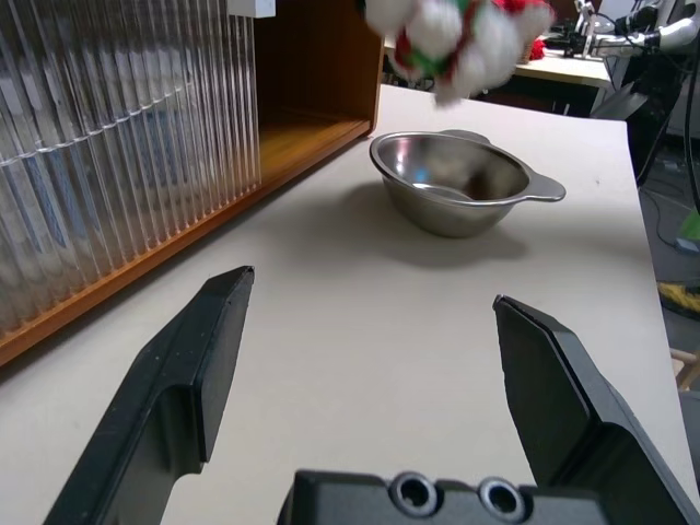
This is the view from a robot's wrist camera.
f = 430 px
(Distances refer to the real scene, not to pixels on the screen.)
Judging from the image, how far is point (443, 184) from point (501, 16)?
162 mm
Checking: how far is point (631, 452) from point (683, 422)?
187 mm
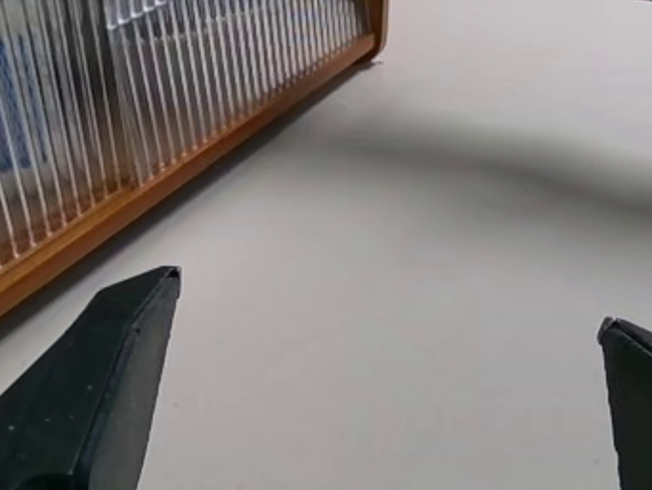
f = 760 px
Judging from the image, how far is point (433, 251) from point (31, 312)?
160 mm
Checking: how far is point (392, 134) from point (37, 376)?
349 mm
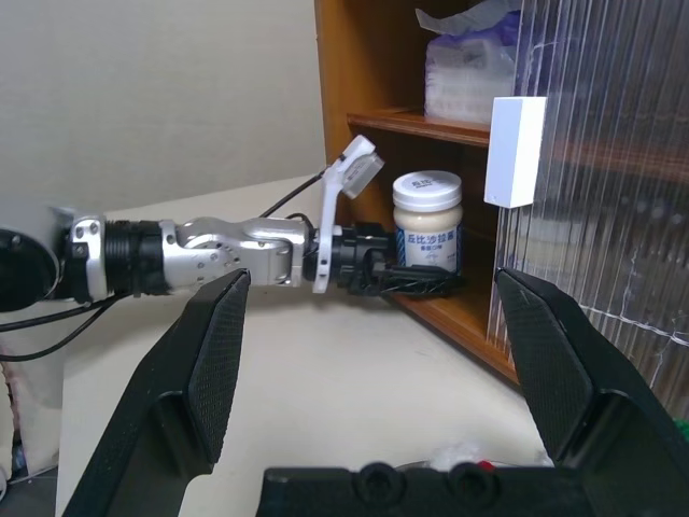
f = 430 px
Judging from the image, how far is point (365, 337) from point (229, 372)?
278 mm
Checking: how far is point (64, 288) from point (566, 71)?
334 mm
